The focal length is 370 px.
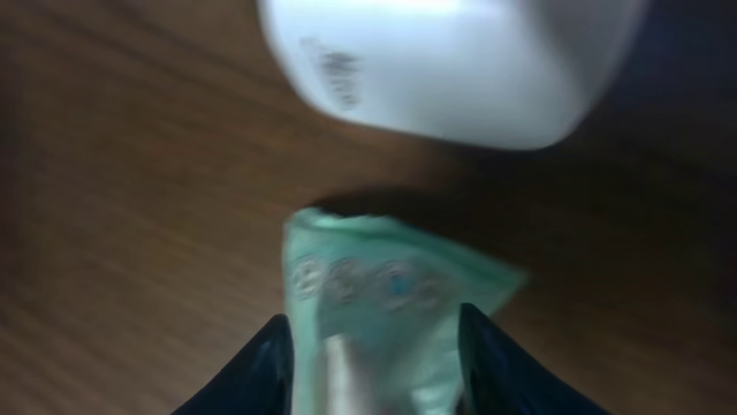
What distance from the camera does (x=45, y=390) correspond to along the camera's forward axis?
0.171m

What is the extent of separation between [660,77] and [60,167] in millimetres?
257

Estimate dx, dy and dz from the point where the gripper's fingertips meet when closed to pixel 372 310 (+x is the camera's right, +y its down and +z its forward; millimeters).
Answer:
(3, 2, 37)

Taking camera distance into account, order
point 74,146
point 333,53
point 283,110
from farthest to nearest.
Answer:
point 74,146
point 283,110
point 333,53

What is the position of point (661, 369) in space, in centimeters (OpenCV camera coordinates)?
(9.7, 5.3, 12.1)

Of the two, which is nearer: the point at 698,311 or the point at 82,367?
the point at 698,311

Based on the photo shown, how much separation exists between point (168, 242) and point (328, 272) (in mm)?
78

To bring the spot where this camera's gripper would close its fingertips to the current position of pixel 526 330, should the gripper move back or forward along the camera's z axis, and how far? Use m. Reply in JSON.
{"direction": "forward", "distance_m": 0.036}

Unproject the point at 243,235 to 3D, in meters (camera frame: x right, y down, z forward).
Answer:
(-0.051, 0.012, 0.156)

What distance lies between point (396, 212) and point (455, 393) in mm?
67

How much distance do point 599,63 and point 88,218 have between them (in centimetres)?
20.8

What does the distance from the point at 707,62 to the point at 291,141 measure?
0.494ft

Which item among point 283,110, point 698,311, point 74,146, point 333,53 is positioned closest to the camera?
point 333,53

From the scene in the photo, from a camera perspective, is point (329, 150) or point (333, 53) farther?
point (329, 150)

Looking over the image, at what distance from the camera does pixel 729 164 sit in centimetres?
12.1

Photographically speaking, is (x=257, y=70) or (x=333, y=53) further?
(x=257, y=70)

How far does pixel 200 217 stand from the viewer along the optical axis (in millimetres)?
161

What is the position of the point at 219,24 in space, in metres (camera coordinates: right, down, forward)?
(-0.066, -0.082, 0.167)

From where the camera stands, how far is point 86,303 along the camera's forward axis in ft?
0.559

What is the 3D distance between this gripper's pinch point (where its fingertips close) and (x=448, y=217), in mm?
62

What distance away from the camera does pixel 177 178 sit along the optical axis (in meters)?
0.165

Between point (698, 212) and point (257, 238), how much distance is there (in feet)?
0.520

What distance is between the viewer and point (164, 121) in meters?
0.169

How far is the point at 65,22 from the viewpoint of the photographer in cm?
18.7

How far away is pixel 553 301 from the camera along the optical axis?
129 mm

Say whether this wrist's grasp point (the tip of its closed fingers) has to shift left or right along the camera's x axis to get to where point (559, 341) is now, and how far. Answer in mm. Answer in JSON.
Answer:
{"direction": "right", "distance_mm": 67}

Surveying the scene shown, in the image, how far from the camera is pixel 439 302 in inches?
5.19
